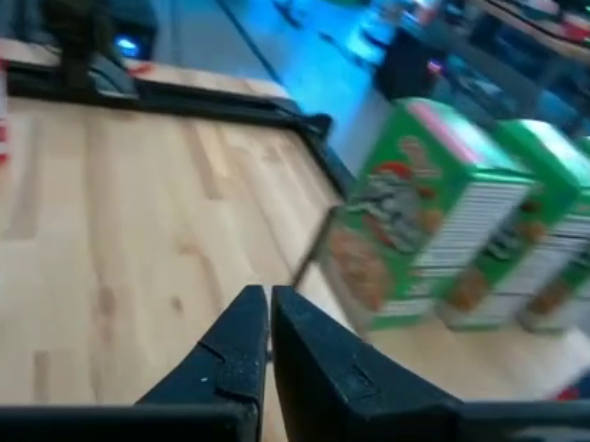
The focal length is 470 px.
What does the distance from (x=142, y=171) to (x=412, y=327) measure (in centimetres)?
39.9

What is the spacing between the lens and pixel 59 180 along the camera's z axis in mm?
510

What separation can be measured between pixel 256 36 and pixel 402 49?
3.743 feet

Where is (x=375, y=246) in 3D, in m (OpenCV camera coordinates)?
(0.046, 0.015, 0.286)

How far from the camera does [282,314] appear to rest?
0.090m

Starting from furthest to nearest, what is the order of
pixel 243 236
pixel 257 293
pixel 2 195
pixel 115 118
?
pixel 115 118 → pixel 243 236 → pixel 2 195 → pixel 257 293

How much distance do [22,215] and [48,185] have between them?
0.191 ft

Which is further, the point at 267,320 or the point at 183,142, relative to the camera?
the point at 183,142

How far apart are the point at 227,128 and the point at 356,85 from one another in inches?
125.22

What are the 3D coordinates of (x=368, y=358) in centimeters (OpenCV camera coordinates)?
(1.1, 2.1, 7.2)

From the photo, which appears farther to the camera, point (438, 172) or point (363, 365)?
point (438, 172)

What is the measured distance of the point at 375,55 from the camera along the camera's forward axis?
417.7cm

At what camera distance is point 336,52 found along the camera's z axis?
421.6cm

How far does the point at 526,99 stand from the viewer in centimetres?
348.7

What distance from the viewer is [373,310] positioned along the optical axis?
285mm

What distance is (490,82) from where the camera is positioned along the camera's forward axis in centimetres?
356.7

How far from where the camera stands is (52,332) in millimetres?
367
